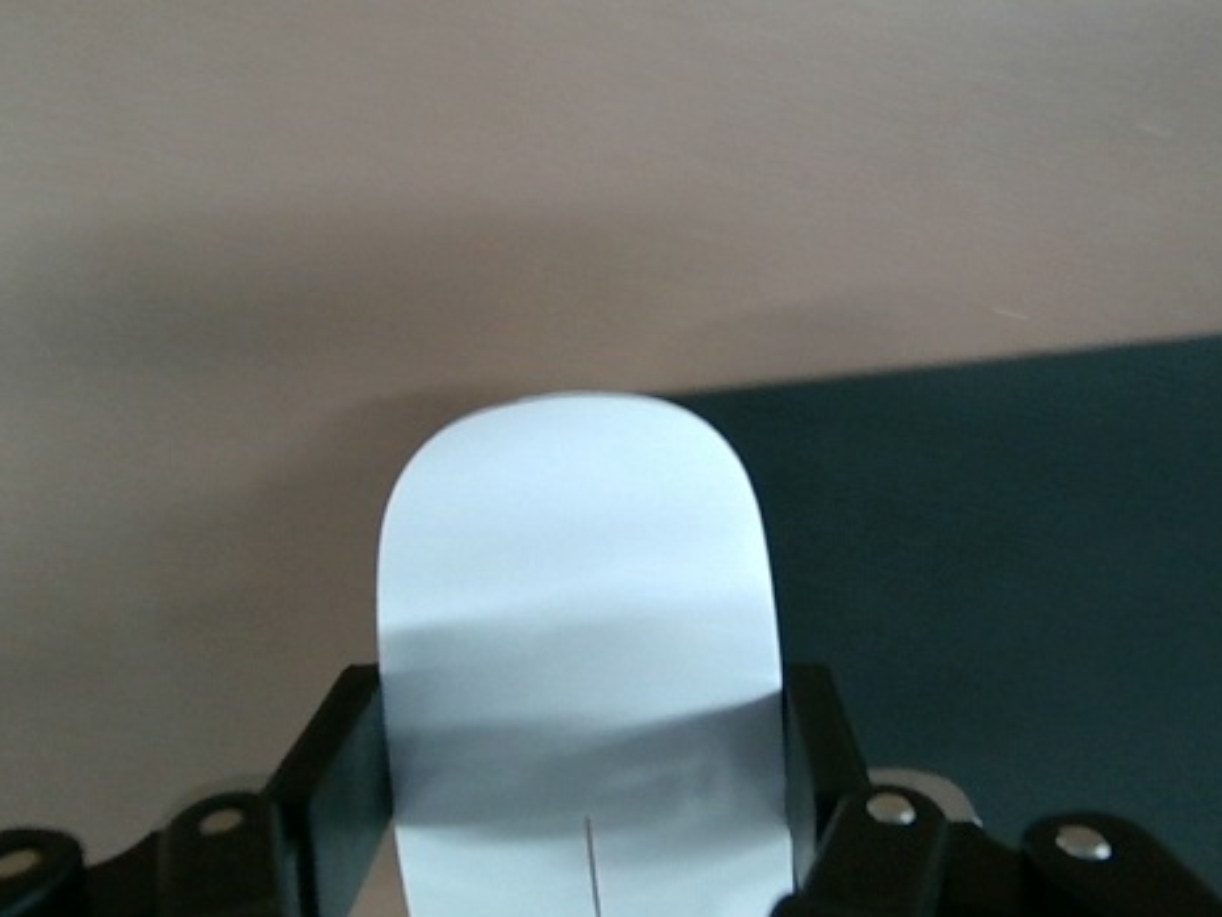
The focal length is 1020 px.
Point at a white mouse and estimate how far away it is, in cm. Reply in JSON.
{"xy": [572, 594], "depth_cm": 14.5}
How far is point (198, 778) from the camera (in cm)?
22.6
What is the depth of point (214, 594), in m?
0.219
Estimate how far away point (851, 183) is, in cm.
21.6
